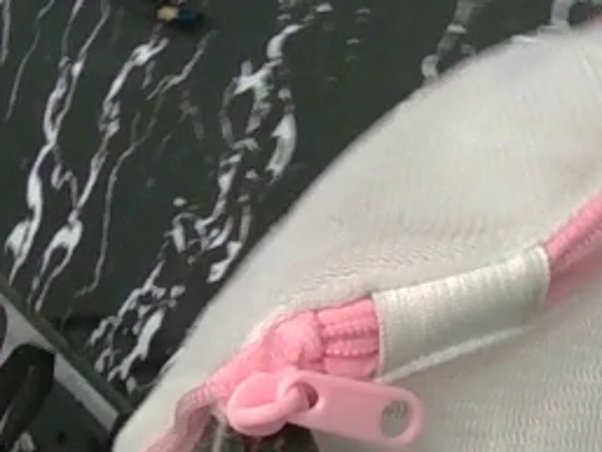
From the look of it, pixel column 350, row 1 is 0.418 m from the camera.
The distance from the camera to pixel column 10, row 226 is 0.566 m.
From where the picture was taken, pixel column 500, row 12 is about 0.366 m away.
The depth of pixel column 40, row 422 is 0.507 m.
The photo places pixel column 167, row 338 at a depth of 0.454 m.
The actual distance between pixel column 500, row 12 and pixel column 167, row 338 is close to 0.201 m.
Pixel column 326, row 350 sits 0.139 m from the camera.
